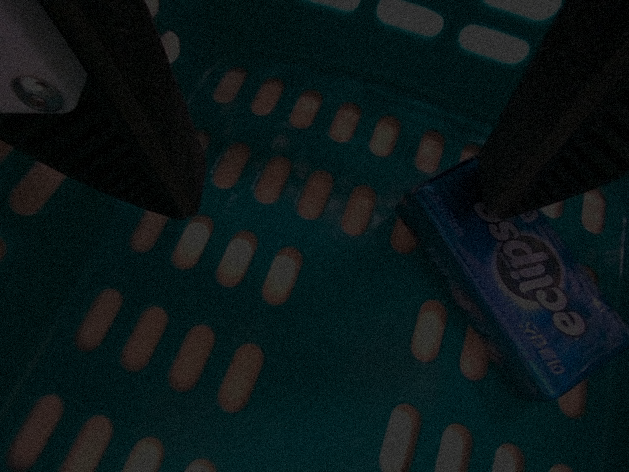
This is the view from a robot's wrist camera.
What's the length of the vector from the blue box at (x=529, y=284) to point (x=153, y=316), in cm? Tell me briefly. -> It comes to 12.8 cm.
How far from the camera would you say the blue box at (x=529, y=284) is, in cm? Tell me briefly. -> 12.2 cm from the camera.
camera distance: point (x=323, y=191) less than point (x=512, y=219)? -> No.
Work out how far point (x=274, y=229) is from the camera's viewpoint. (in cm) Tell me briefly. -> 14.8 cm.
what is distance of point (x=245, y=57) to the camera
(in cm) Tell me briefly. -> About 17.5 cm.
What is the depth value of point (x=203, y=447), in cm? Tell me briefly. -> Estimated at 12.3 cm.
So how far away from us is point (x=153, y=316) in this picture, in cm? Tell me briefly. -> Around 13.6 cm.
